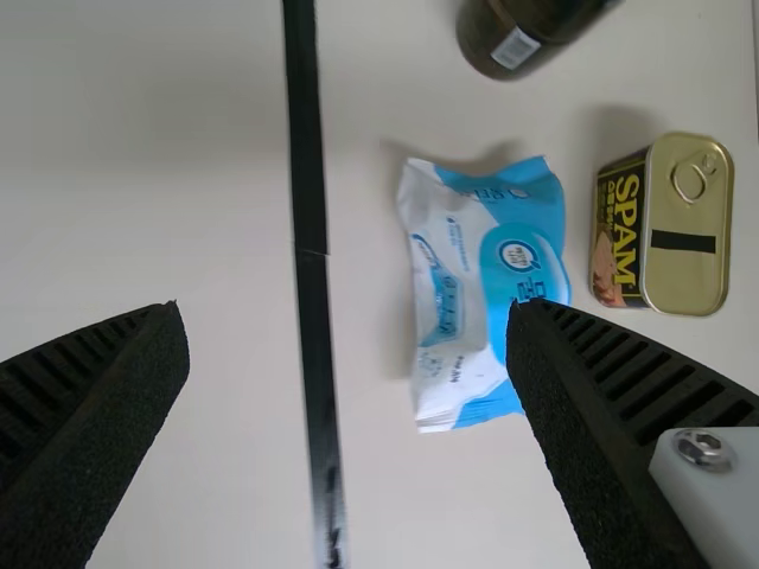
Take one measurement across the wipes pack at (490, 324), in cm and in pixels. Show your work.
Physical size ≈ 13.2 cm
Edges: (478, 176), (498, 417)
Size in pixels = √((498 − 478)² + (417 − 176)²) = 242 px
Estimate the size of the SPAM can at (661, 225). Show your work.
Physical size ≈ 9.8 cm
Edges: (657, 310), (667, 134)
Size in pixels = √((667 − 657)² + (310 − 134)²) = 176 px
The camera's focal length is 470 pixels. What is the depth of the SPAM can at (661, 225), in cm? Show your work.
Depth = focal length × physical size ÷ size in pixels = 470 × 9.8 ÷ 176 = 26.2 cm
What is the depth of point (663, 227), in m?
0.255
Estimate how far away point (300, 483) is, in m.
0.261
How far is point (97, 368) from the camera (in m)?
0.085
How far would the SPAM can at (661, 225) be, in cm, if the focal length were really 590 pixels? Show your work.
Depth = focal length × physical size ÷ size in pixels = 590 × 9.8 ÷ 176 = 32.9 cm
